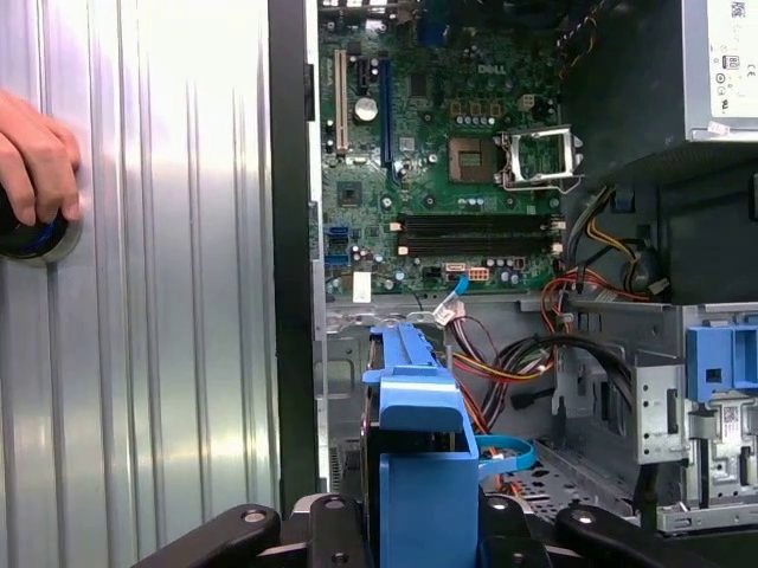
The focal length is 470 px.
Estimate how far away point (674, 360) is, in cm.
29.6
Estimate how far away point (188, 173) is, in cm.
41.0
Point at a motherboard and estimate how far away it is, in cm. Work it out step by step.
Pixel: (419, 210)
Edge pixels: (438, 38), (443, 290)
Apparent size = sqrt((443 - 438)^2 + (290 - 38)^2) = 252 px
True size: about 22.6 cm
Depth = focal length * true size / apparent size = 470 * 22.6 / 252 = 42.2 cm
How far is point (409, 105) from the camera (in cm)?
41.5
